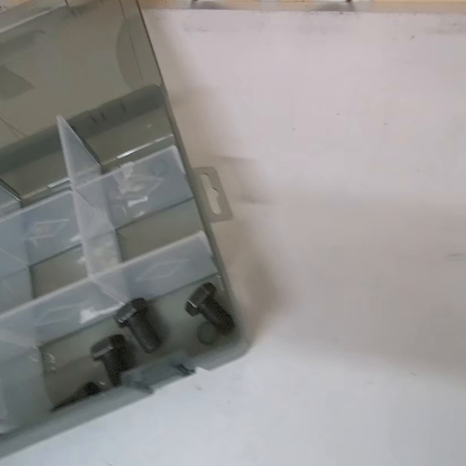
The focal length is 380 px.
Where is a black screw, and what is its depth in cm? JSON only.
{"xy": [132, 317], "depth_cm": 26.7}
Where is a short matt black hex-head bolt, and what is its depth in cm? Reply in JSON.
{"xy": [109, 350], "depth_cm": 26.0}
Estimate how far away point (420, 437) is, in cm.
23.7
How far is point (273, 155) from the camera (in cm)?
31.6
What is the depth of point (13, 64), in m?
0.387
